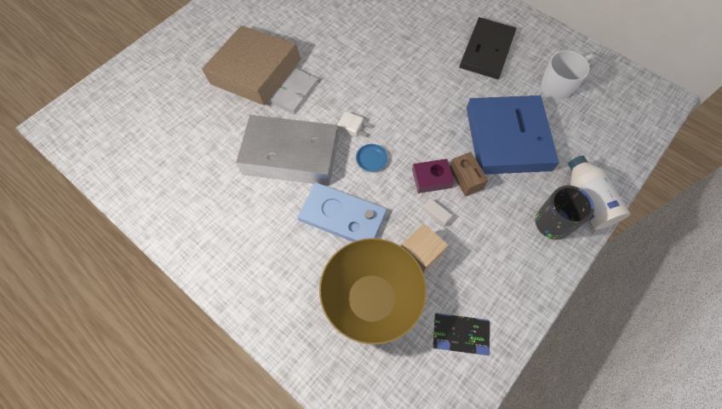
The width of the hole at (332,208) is 3.6 centimetres.
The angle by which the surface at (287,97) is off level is 0°.
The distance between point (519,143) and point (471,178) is 12.0 centimetres.
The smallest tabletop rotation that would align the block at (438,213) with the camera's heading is 48°.
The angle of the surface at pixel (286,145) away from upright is 90°.
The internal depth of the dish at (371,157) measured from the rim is 0.9 centimetres.
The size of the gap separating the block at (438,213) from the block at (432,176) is 1.8 centimetres.
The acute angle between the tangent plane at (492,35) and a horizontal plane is 0°.
